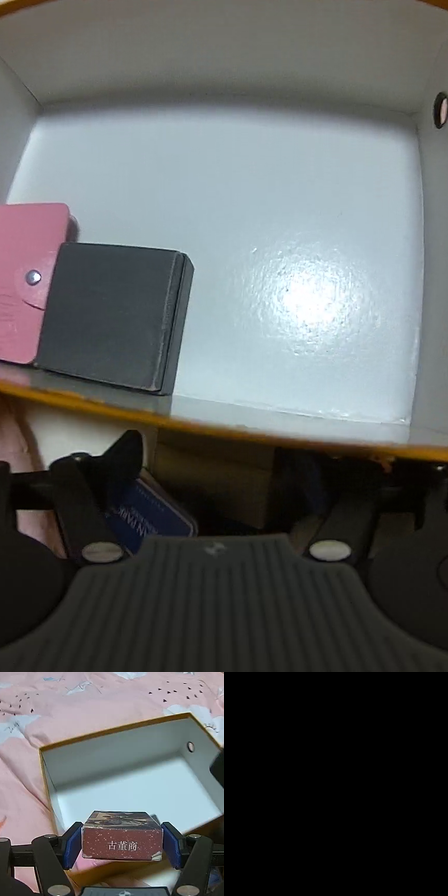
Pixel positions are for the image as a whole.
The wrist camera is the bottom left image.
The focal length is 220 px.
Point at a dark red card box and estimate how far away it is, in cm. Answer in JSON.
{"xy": [122, 834], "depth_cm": 11.7}
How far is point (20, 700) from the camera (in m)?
0.565
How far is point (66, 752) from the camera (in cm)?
34.6
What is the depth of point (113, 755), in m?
0.395
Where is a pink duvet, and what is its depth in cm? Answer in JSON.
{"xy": [5, 760], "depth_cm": 39.7}
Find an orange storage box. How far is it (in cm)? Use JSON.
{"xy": [114, 733], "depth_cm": 35.4}
